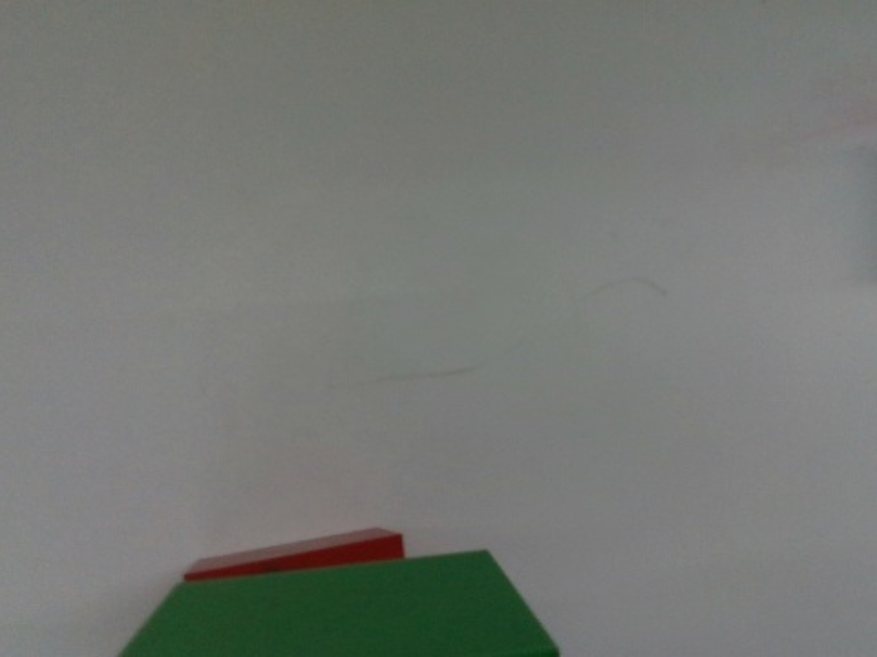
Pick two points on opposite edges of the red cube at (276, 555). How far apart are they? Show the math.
Physical size ≈ 5.8 cm
Edge pixels: (191, 565), (403, 541)
Apparent size = sqrt((403 - 191)^2 + (565 - 541)^2) = 213 px
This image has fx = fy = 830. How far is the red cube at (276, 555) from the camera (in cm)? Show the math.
Depth = focal length * physical size / apparent size = 830 * 5.8 / 213 = 22.6 cm
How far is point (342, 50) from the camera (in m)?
0.238
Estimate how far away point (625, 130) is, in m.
0.243
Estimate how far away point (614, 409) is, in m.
0.243
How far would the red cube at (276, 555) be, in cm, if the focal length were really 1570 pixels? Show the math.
Depth = focal length * physical size / apparent size = 1570 * 5.8 / 213 = 42.8 cm
